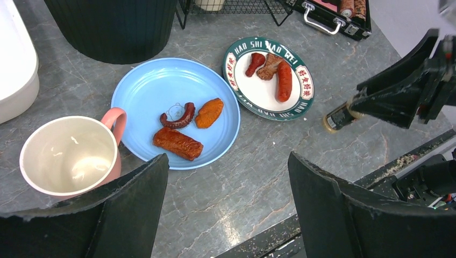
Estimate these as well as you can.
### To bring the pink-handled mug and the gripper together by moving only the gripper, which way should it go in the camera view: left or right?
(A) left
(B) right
A

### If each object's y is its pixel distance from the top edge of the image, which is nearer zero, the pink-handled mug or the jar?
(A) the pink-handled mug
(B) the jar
B

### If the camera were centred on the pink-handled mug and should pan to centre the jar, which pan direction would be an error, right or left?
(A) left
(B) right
A

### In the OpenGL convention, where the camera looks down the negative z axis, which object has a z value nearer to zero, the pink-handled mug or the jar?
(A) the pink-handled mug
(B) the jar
A

